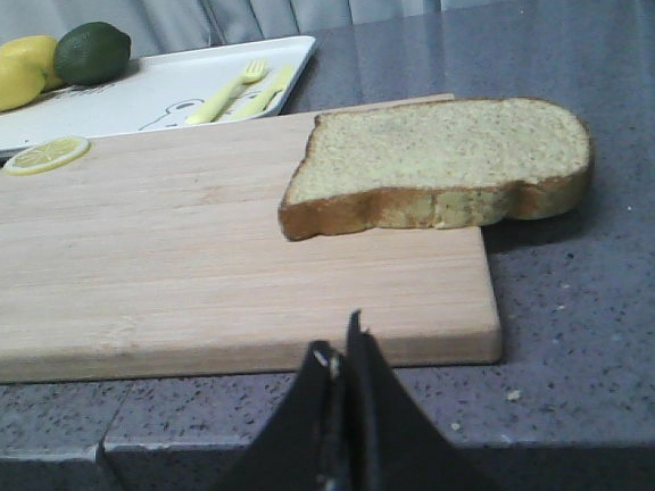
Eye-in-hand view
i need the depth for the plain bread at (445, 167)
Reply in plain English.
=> The estimated depth of the plain bread at (445, 167) from the camera is 26.1 centimeters.
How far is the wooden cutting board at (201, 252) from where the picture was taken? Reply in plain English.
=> The estimated depth of the wooden cutting board at (201, 252) from the camera is 26.7 centimeters.
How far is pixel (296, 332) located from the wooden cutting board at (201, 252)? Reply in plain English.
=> In the real scene, pixel (296, 332) and the wooden cutting board at (201, 252) are separated by 8.1 centimeters, point to point.
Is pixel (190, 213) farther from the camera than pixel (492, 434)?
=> Yep.
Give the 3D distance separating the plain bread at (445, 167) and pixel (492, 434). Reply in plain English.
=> The segment joining the plain bread at (445, 167) and pixel (492, 434) has a length of 12.8 centimeters.
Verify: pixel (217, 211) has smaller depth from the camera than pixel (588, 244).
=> Nope.
